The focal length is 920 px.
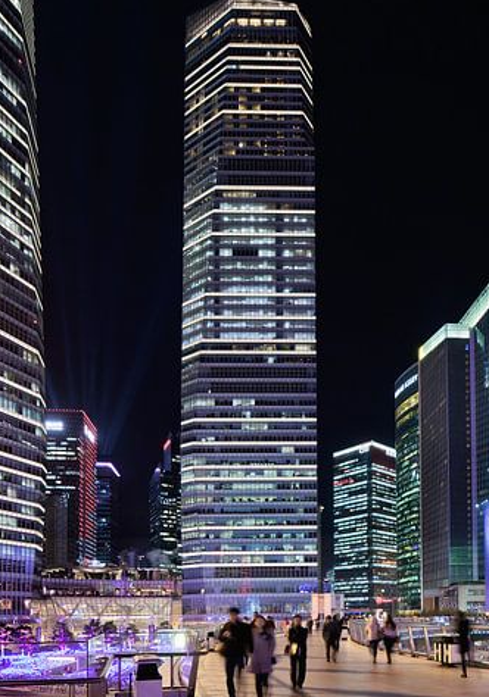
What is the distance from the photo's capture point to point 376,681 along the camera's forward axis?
22.4 m

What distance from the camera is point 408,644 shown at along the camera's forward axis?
116ft

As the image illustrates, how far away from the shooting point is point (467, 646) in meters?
25.8

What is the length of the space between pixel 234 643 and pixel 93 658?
12.3 ft

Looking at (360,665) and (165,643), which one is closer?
(165,643)

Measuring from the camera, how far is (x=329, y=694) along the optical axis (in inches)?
759

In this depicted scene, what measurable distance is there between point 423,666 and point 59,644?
1434cm

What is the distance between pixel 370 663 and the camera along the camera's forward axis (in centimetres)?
2956

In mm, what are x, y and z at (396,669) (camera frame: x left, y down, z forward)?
(-4488, 9486, 26786)

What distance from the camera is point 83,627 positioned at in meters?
48.5

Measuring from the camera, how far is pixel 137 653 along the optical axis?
16.1 metres

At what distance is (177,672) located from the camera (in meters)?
18.9

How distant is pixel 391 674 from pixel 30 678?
47.3ft

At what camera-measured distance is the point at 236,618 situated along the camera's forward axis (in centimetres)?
1958

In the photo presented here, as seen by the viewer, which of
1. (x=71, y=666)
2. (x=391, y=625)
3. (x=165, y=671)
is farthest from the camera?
(x=391, y=625)

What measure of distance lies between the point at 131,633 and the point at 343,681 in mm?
5468

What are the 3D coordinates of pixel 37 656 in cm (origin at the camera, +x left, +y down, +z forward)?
(403, 602, 1782)

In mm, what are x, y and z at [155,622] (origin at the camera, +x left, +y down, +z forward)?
(6313, 19486, 64789)

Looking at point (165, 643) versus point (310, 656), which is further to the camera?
point (310, 656)

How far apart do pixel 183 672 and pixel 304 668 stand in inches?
131

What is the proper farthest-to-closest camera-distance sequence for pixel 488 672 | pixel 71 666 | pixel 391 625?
pixel 391 625, pixel 488 672, pixel 71 666

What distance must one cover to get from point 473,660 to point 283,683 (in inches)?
305

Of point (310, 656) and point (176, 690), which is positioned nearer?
point (176, 690)
